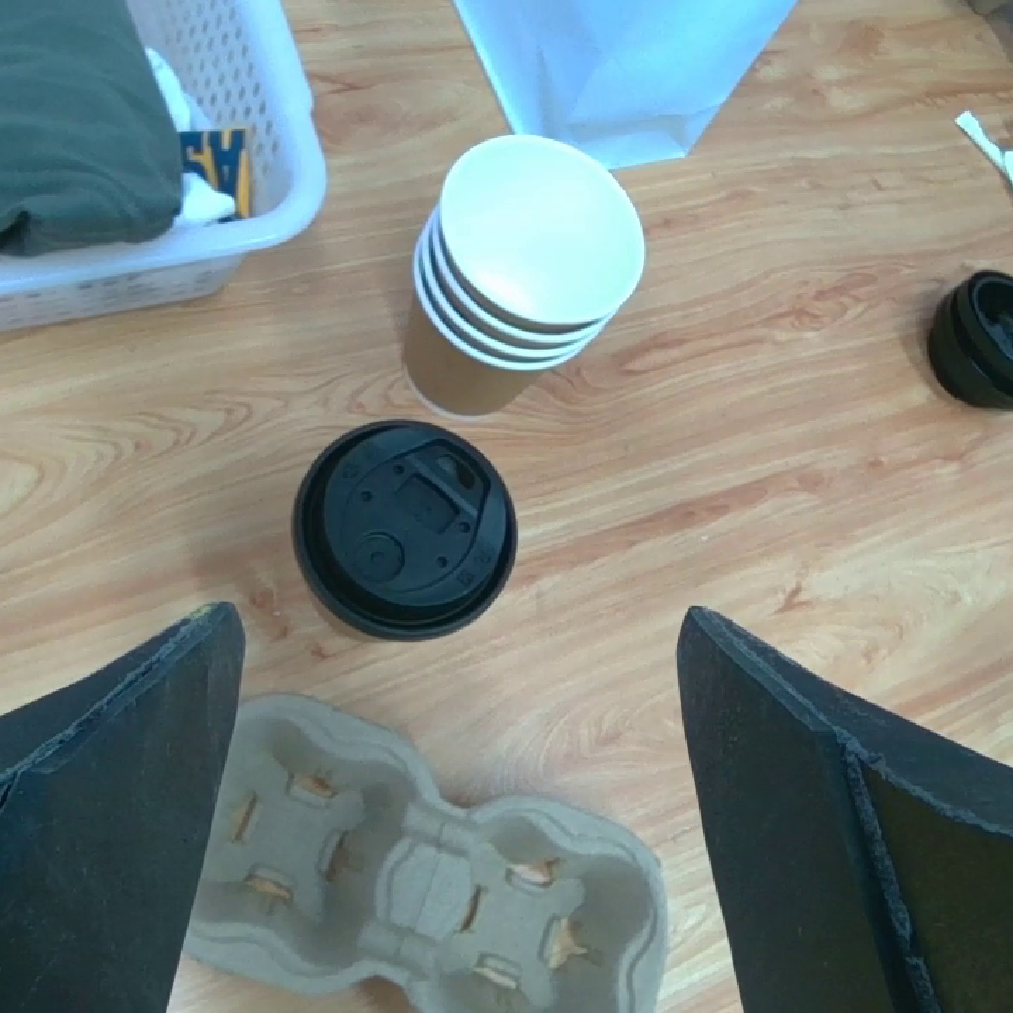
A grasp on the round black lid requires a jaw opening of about 8.5 centimeters.
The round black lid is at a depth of 35.2 centimeters.
